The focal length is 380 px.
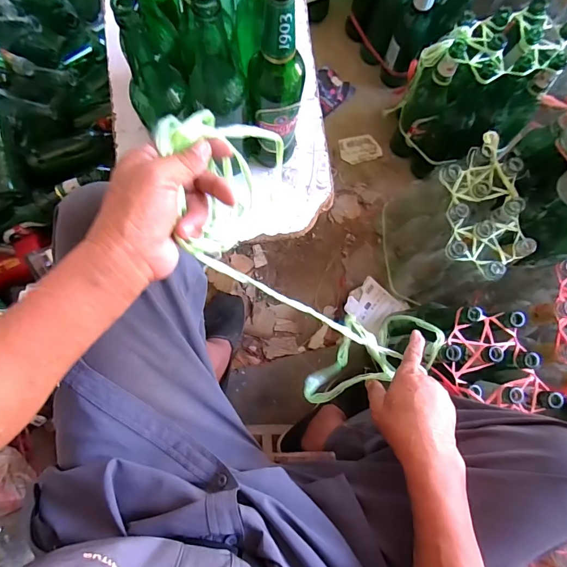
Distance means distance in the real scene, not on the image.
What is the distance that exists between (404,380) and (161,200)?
30.8 centimetres

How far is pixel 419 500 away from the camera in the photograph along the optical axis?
1.133ft

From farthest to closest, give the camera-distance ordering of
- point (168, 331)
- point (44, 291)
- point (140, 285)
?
1. point (168, 331)
2. point (140, 285)
3. point (44, 291)

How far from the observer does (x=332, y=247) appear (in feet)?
2.919

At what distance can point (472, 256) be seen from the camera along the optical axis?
641 millimetres

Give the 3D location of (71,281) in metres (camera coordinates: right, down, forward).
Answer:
(-0.155, 0.001, 0.274)

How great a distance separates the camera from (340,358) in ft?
1.808

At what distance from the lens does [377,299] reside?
2.718 ft

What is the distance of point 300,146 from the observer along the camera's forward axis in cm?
63.1

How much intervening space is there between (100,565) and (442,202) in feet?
2.415

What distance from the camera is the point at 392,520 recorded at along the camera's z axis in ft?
1.299

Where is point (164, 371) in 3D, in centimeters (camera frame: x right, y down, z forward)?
(-13.2, 10.1, 40.7)

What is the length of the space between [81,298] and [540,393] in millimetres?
639

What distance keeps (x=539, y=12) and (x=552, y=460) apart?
760 millimetres

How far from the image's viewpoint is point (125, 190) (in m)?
0.290

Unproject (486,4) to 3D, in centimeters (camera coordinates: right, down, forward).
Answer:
(44.3, -59.8, 94.6)

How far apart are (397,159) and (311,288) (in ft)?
1.200

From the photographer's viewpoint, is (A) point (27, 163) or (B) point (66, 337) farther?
(A) point (27, 163)

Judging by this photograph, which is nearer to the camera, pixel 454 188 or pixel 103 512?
pixel 103 512

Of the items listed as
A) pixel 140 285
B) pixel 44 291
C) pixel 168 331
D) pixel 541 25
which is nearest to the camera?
pixel 44 291

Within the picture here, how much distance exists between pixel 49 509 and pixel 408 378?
41.2 cm

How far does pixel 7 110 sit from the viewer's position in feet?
2.507

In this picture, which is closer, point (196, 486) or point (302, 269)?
point (196, 486)
